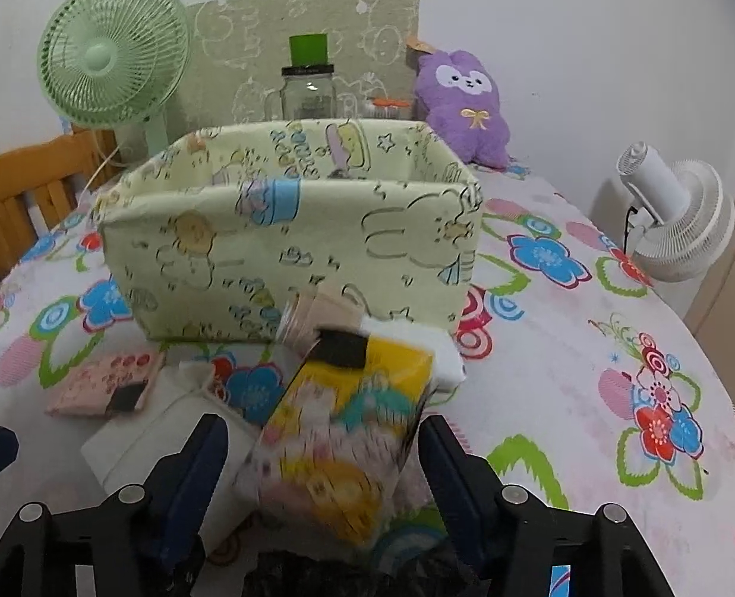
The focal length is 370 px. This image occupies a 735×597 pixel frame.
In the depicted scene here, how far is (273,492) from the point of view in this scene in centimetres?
9.1

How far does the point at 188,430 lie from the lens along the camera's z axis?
0.443 feet

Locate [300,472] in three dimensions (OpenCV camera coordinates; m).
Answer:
(-0.018, 0.049, 0.094)

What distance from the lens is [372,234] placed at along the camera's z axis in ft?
0.537

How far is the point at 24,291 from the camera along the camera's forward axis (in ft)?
0.822

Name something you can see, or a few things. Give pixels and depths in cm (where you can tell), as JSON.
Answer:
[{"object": "yellow cartoon tissue pack", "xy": [342, 431], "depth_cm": 10.3}, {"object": "white fan", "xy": [675, 217]}, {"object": "green cartoon fabric bin", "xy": [289, 230], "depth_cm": 16.1}, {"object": "purple plush", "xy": [461, 105], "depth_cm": 47.1}]

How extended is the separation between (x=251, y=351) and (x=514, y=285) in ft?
0.639

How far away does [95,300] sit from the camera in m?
0.239

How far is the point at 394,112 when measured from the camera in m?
0.500

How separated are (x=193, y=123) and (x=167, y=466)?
652mm

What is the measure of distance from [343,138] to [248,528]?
26.8 centimetres

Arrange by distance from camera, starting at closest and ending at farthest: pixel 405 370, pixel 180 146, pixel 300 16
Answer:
pixel 405 370 < pixel 180 146 < pixel 300 16

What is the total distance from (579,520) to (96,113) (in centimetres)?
54.6

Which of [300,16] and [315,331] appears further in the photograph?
[300,16]

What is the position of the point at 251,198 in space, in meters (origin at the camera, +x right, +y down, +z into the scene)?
(-0.048, -0.044, 0.147)

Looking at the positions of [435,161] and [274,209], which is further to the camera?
[435,161]

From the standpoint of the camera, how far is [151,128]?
1.417 ft

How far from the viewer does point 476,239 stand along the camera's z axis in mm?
167
